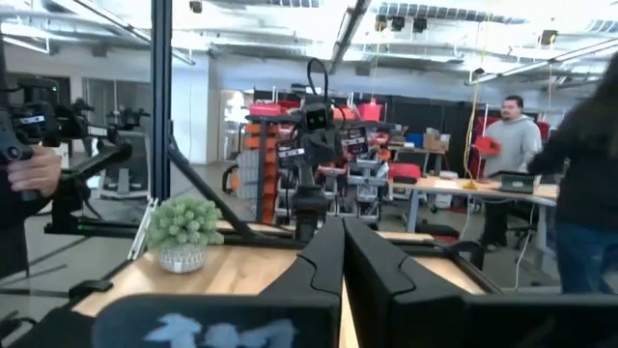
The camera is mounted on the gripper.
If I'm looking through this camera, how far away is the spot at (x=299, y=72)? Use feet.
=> 15.8ft
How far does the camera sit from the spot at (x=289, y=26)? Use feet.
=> 14.4ft
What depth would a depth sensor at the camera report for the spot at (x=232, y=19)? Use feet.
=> 14.1ft
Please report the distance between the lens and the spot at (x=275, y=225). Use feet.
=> 3.0ft
